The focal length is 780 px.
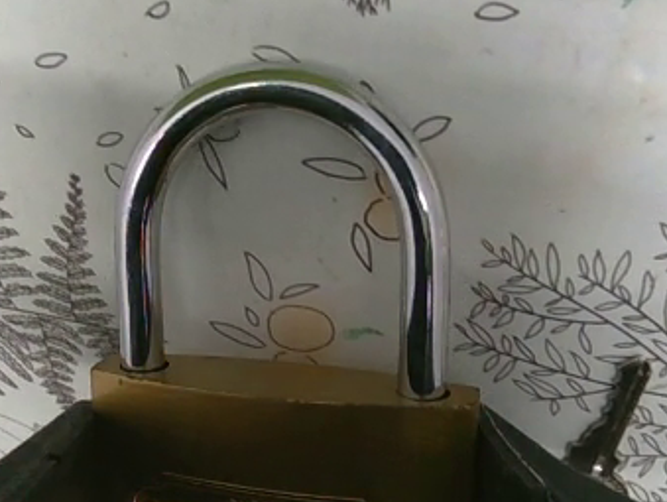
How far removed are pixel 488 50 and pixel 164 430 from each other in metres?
0.080

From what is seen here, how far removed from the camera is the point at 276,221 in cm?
13.6

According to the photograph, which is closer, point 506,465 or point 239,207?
point 506,465

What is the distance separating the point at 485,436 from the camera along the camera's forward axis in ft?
0.408

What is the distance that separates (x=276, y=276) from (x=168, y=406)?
31 mm

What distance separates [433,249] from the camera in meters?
0.125

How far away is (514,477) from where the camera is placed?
10.5 cm

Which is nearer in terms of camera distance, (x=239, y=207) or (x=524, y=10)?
(x=524, y=10)

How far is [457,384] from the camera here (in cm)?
14.6

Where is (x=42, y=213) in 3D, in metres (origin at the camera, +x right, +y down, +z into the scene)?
(-0.054, -0.007, 0.142)

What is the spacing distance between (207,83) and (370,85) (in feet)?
0.083

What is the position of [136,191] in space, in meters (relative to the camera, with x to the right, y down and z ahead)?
(-0.033, -0.010, 0.128)

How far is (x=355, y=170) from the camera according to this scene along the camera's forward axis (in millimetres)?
129

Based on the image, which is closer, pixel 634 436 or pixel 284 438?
pixel 284 438

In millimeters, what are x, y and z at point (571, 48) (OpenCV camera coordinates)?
(34, -29, 114)

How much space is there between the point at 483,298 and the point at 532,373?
19 mm

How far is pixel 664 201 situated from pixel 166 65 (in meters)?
0.081

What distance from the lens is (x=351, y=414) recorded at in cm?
12.2

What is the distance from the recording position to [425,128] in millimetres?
123

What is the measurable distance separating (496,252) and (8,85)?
0.285ft

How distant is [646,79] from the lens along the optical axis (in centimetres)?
11.5
